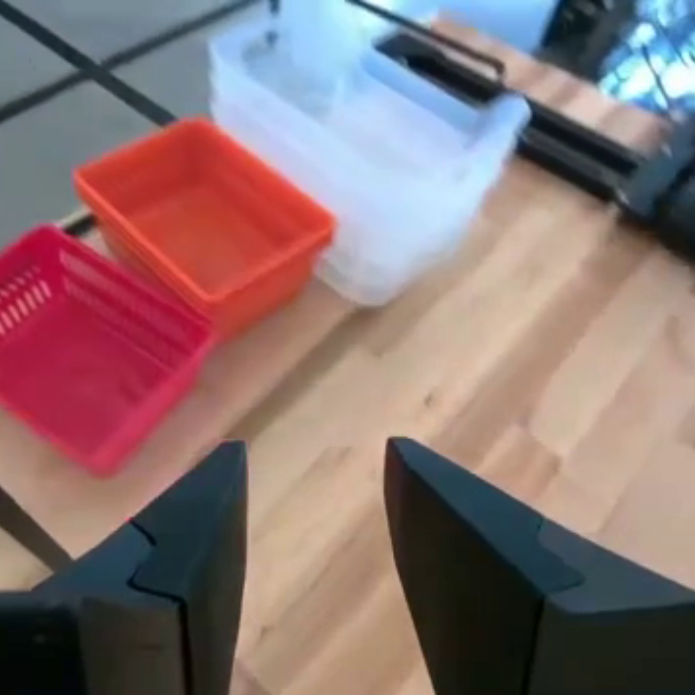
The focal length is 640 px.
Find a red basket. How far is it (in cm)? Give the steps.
Pixel: (61, 333)
Edge pixels: (8, 408), (117, 266)
Apparent span = √((117 - 8)² + (408 - 266)²) = 179 px
True span ≈ 11.8 cm
Depth = focal length × true span / apparent span = 640 × 11.8 / 179 = 42.2 cm
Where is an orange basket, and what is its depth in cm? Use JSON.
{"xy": [208, 222], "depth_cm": 49.3}
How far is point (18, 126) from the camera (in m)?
1.974
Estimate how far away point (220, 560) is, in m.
0.075
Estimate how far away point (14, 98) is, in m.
2.049
